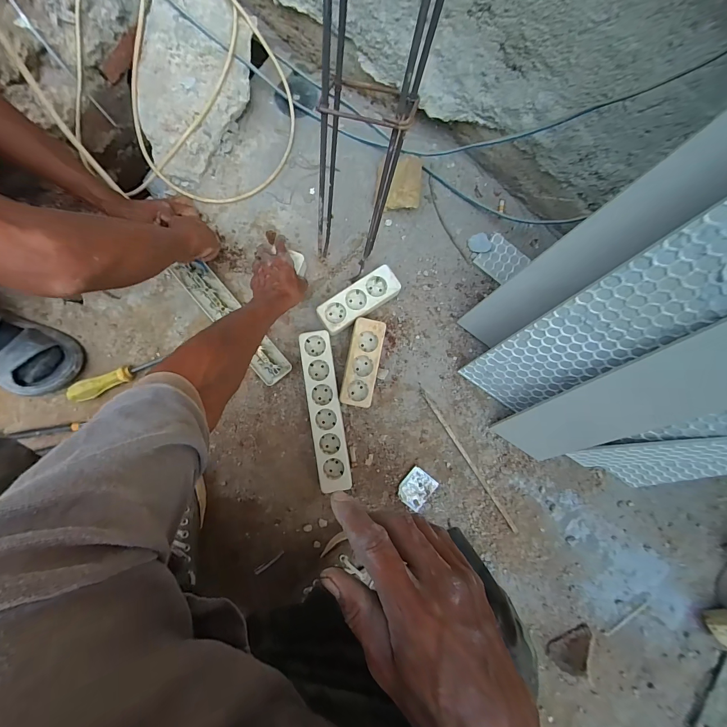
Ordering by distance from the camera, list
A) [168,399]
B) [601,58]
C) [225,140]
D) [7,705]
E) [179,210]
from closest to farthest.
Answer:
[7,705]
[168,399]
[601,58]
[179,210]
[225,140]

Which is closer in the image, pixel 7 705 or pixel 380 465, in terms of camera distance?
pixel 7 705

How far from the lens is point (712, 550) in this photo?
65.7 cm

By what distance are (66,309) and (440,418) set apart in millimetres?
712

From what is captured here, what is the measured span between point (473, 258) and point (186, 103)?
603mm

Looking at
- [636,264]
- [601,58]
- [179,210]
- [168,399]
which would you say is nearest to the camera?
[168,399]

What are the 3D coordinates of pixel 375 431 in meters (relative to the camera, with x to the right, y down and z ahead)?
(0.023, 0.129, 0.633)

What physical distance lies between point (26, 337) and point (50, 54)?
60.7 cm

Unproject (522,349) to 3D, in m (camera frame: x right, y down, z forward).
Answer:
(0.249, -0.022, 0.521)

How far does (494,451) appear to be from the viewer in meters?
0.64

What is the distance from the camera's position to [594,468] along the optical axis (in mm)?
651

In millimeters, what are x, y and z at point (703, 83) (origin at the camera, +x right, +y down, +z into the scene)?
(386, -318, 380)

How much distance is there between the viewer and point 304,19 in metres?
0.60

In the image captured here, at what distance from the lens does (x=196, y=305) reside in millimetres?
619

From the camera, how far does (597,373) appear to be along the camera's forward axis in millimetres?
485

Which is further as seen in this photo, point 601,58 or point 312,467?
point 312,467

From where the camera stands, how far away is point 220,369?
331mm

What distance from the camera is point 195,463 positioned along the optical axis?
24.7cm

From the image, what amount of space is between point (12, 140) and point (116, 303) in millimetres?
251

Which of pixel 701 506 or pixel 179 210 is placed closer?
pixel 179 210

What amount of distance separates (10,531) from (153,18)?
2.954 feet

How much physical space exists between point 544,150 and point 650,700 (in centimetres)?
104.6

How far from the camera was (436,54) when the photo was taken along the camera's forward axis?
519mm
